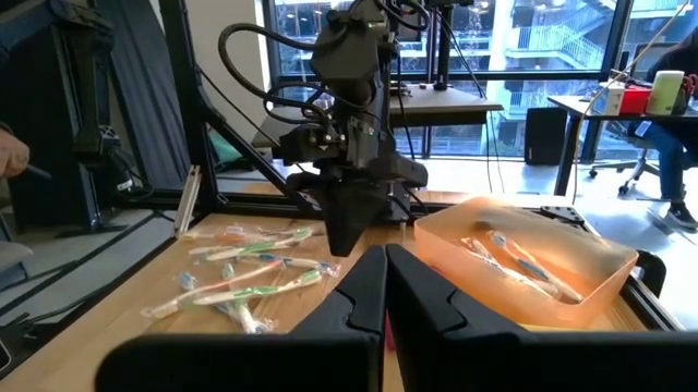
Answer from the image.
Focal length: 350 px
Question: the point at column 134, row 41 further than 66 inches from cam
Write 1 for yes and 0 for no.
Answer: 1

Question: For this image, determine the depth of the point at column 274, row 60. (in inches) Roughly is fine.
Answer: 145 inches

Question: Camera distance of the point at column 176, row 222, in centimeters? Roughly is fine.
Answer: 68 centimeters

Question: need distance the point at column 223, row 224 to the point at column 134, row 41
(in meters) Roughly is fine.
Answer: 2.64 meters

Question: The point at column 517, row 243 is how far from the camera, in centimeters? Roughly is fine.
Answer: 60 centimeters

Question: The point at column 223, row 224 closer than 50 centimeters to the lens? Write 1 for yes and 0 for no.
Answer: 0

